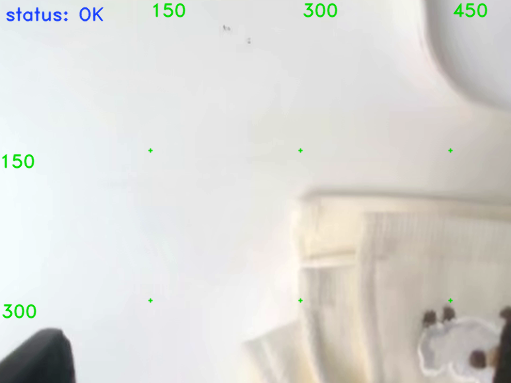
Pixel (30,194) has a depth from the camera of 24 cm.
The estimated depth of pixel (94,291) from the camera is 24 cm.
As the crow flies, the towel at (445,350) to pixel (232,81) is 12 cm.
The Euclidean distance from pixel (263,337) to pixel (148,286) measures 5 cm.
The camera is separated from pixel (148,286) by 24 cm.
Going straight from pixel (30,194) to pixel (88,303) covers 4 cm.
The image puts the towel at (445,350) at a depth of 24 cm.
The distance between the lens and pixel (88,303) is 24 cm.
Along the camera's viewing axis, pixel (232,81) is 23 cm out.
